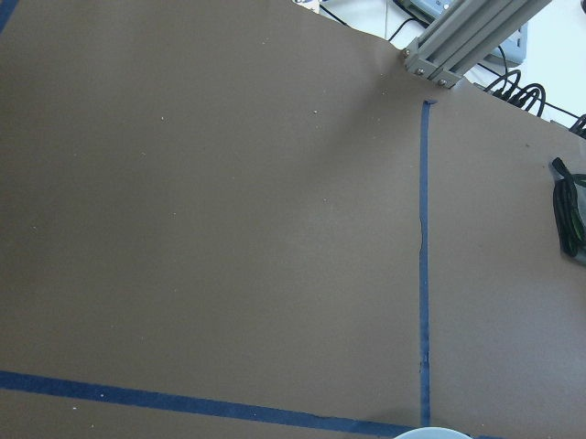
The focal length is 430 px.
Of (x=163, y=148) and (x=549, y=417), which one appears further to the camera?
(x=549, y=417)

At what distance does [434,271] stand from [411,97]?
0.649 feet

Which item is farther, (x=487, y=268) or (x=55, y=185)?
(x=487, y=268)

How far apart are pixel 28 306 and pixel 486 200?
43.7cm

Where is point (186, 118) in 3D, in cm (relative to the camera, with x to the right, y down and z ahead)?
(-9.0, -8.7, 35.7)

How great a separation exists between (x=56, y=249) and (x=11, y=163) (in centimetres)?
6.9

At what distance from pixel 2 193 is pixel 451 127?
1.429 ft

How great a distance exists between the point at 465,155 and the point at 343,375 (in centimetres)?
28.7

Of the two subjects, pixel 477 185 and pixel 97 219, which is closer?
pixel 97 219

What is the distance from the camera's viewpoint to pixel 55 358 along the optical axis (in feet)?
0.872

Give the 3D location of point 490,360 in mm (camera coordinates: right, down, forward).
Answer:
(186, 131, 401)

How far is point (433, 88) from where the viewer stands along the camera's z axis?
495mm

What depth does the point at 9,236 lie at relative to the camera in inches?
10.94

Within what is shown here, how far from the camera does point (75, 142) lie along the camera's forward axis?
31.5cm

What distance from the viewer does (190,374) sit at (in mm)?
294

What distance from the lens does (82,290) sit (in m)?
0.285

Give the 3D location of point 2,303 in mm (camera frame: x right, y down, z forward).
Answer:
(-182, 51, 264)

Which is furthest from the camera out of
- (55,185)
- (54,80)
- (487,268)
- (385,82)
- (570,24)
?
(570,24)

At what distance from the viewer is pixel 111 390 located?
0.893 feet

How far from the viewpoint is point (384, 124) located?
0.445m

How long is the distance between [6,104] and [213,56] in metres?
0.172

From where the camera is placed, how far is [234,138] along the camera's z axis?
369 mm

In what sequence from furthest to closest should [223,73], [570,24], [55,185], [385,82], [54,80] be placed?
[570,24] > [385,82] > [223,73] > [54,80] > [55,185]
